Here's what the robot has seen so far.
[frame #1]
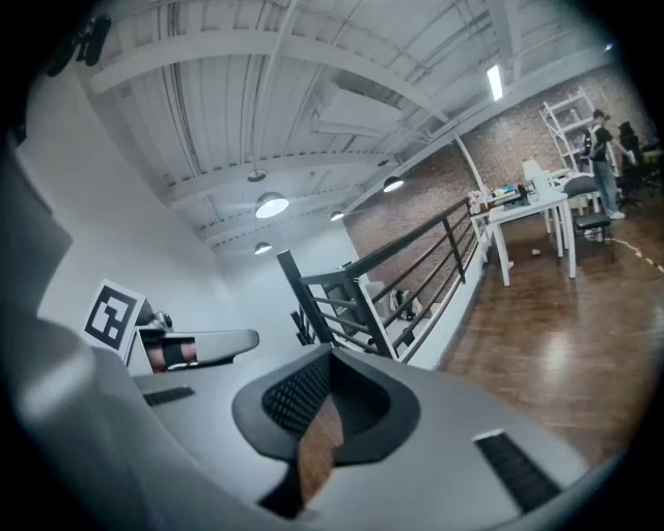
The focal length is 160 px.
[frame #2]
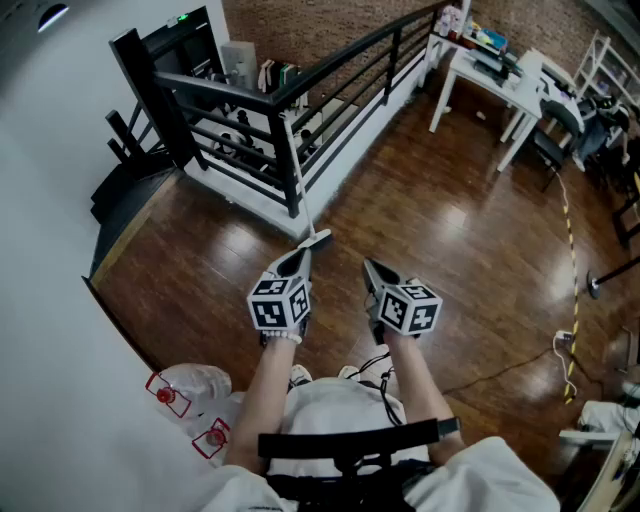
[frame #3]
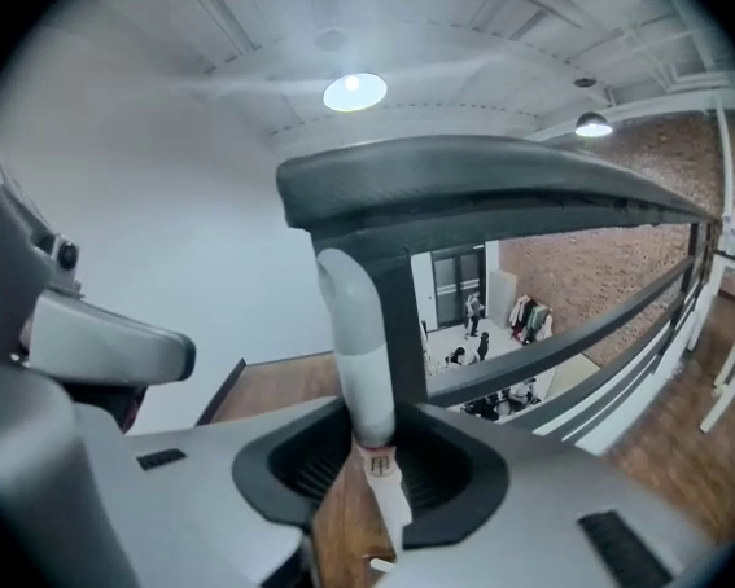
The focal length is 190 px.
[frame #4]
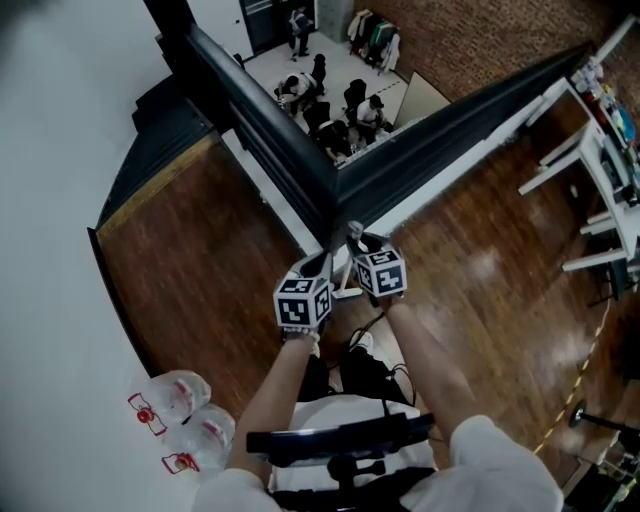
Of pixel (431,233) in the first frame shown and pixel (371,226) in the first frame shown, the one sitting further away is pixel (371,226) in the first frame shown.
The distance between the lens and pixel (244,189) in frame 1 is 9.4 ft.
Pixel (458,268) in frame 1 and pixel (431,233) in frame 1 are 11.7 ft apart.
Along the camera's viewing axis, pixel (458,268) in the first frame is 4.9 ft out.
